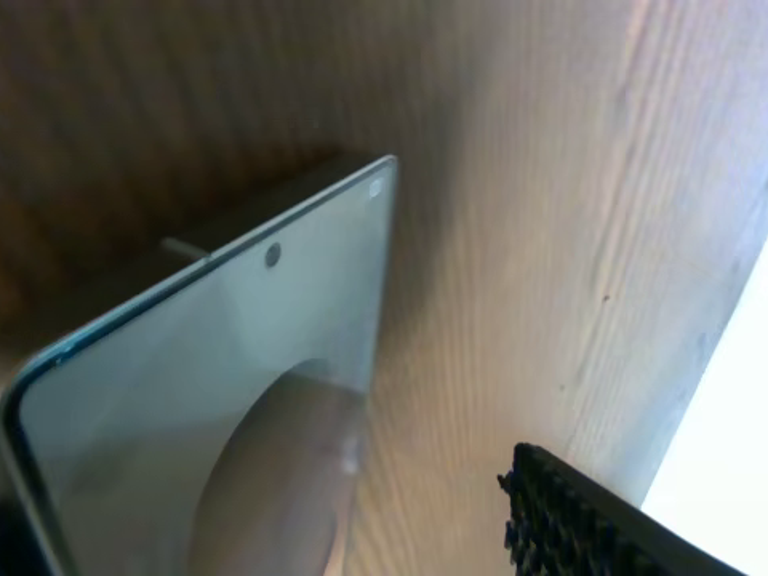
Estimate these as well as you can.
**In which lateral direction, left or right, does the phone sit relative to the gripper?
(a) left
(b) right**
a

